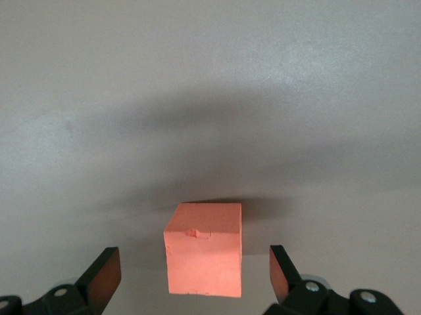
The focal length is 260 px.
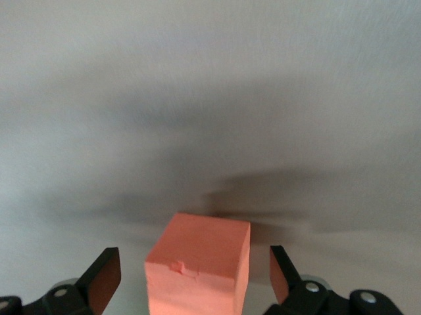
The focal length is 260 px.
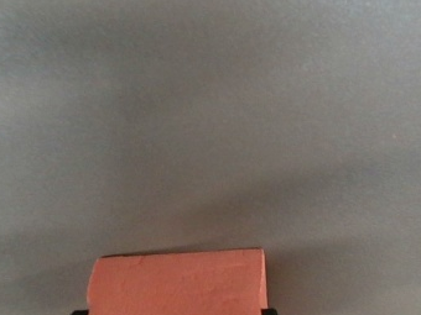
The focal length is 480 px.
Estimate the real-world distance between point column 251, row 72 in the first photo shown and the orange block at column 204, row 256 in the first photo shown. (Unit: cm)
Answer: 16
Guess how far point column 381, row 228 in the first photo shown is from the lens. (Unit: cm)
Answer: 24
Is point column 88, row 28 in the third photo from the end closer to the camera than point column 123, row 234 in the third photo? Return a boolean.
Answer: False
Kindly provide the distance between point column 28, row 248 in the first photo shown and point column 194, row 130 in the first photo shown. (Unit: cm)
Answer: 25
